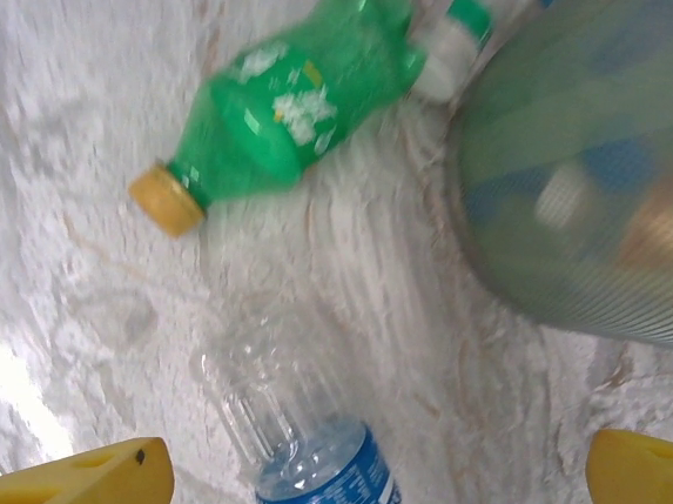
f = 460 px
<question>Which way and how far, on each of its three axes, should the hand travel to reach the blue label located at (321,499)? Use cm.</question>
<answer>left: 2.4, down: 9.8, forward: 7.0</answer>
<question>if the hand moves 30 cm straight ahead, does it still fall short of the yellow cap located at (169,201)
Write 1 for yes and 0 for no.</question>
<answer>0</answer>
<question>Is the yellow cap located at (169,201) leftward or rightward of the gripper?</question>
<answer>left</answer>
